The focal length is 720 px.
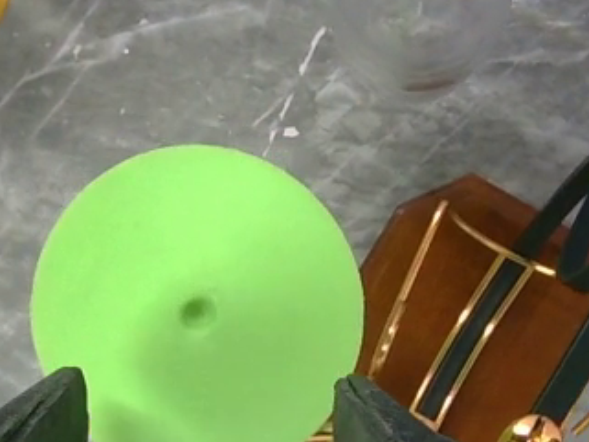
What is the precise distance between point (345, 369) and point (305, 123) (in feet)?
0.96

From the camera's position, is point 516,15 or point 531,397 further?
point 516,15

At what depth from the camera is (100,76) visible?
0.45m

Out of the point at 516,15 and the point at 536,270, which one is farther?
the point at 516,15

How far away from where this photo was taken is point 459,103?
0.43m

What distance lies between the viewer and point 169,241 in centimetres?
16.1

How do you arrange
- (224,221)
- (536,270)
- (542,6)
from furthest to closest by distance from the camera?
(542,6) > (536,270) > (224,221)

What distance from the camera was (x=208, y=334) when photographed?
16.1 centimetres

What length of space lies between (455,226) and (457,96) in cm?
7.6

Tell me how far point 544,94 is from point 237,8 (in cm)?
18.3

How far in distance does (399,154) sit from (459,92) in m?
0.05

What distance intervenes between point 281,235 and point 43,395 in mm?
63

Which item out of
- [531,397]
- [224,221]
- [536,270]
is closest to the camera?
[224,221]

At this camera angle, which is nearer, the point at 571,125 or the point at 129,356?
the point at 129,356

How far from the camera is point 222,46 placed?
44.2 cm

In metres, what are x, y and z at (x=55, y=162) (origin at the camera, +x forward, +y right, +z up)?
(0.451, -0.151, 0.037)

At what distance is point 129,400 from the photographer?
0.519 ft

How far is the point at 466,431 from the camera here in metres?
0.40

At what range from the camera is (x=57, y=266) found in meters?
0.16

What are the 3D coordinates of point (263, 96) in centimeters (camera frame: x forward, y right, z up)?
(43.8, -1.9, 7.3)

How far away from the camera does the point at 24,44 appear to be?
45.6 centimetres

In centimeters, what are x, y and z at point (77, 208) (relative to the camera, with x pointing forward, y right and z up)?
(16.1, -4.9, 0.3)

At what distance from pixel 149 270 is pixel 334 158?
0.28 meters
